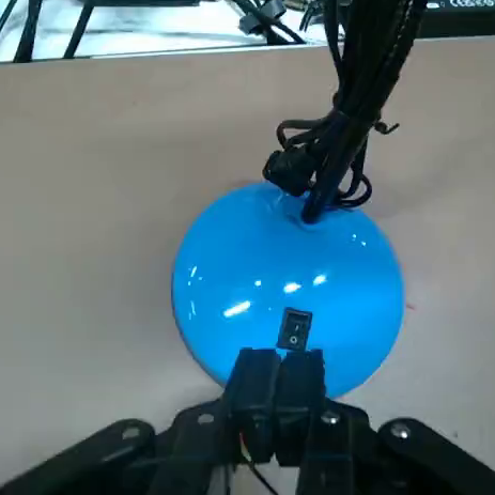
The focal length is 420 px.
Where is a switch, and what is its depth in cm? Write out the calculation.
Pixel: (296, 330)
Edge pixels: (280, 327), (308, 333)
Size in the image = sqrt((308 - 280)**2 + (333 - 327)**2) = 29 px
True size ~ 1.5 cm
Distance from the camera = focal length * true size / size in the image = 420 * 1.5 / 29 = 21.7 cm
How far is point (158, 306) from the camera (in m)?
0.231
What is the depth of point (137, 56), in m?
0.305
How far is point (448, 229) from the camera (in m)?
0.302
